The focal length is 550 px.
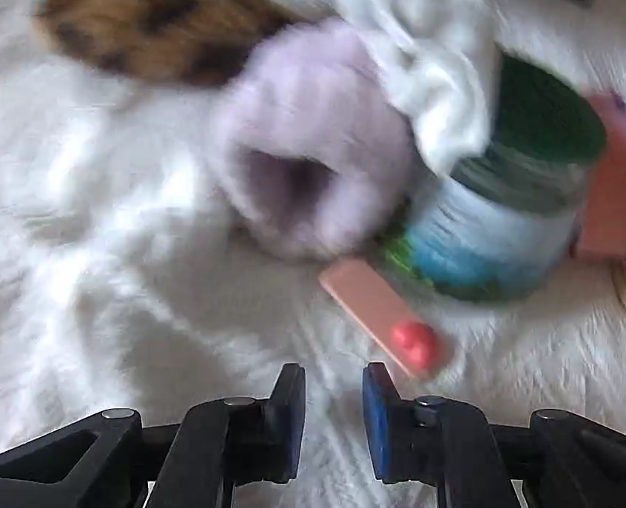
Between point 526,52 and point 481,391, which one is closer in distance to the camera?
point 481,391

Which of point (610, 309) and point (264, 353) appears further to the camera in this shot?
point (610, 309)

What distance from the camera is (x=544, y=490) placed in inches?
2.98

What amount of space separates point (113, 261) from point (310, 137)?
7.3cm

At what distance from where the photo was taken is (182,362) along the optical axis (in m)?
0.162

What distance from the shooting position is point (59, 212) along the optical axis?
17.9cm

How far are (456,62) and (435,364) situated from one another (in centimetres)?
10.5

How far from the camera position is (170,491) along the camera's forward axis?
2.76 inches

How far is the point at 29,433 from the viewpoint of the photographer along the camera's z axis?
0.137 metres

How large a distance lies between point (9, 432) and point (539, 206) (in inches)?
6.97

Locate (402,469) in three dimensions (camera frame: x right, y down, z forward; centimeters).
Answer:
(1.7, 4.2, 10.1)

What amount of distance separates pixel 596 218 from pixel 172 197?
16.6cm

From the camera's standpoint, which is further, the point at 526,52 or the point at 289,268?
the point at 526,52

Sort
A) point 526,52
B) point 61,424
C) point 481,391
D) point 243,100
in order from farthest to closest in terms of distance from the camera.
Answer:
point 526,52, point 481,391, point 243,100, point 61,424

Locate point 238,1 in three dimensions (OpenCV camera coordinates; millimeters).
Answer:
(-29, -96, 192)

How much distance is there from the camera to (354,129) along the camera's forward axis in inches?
6.10

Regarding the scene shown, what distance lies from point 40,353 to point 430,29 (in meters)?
0.146

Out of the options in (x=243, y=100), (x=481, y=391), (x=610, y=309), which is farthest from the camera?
(x=610, y=309)

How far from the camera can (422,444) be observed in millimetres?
98

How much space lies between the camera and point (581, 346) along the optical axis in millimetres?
210

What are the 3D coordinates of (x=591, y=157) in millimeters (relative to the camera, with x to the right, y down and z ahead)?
(92, -32, 163)

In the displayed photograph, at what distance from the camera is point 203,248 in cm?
18.3

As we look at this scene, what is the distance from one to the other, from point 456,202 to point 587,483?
0.115m
